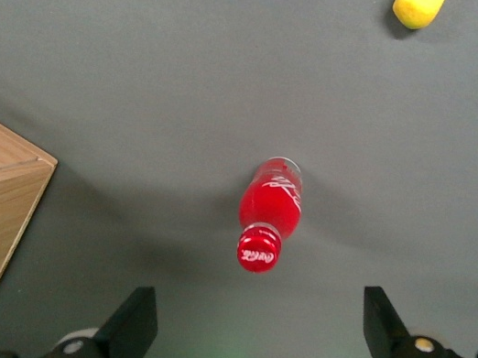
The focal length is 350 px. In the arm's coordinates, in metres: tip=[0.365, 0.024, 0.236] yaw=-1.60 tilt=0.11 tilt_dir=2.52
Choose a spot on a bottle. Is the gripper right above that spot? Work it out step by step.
Bottle: pixel (270, 201)
Where the gripper would land: (271, 227)
Error right in the image ≈ -0.004 m
Error up in the image ≈ 0.005 m
Image right, in the arm's axes = (cos(yaw), sin(yaw)) = (cos(-1.60), sin(-1.60)) = (-0.029, -1.000)
Image up, in the arm's axes = (-sin(yaw), cos(yaw)) = (1.000, -0.029)
Move = error right * image right + error up * image up = -0.004 * (-0.029, -1.000) + 0.005 * (1.000, -0.029) = (0.005, 0.004) m
Goal = tip + move = (0.365, 0.024) + (0.005, 0.004) = (0.370, 0.028) m
Length of the move = sqrt(0.005^2 + 0.004^2) = 0.006 m
Lined up (within 0.02 m)? 0.006 < 0.02, so yes
